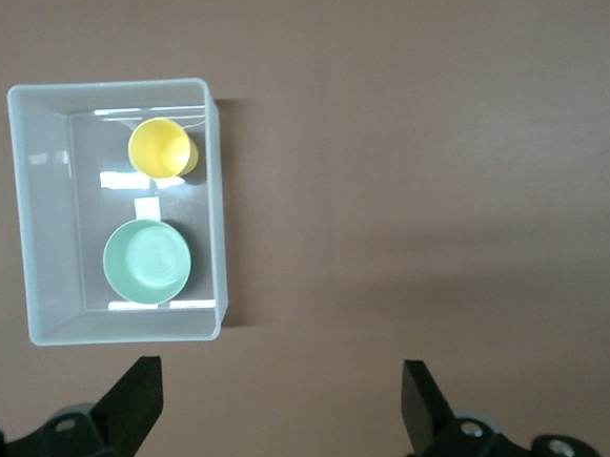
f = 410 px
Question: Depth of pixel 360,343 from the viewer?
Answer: Somewhere near 61.1 cm.

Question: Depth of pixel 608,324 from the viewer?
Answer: Somewhere near 60.6 cm.

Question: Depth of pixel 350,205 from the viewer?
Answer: Somewhere near 59.6 cm.

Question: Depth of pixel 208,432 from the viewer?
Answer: Somewhere near 62.4 cm.

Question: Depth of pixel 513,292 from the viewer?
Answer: Somewhere near 60.4 cm.

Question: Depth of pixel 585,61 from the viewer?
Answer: Somewhere near 57.8 cm.

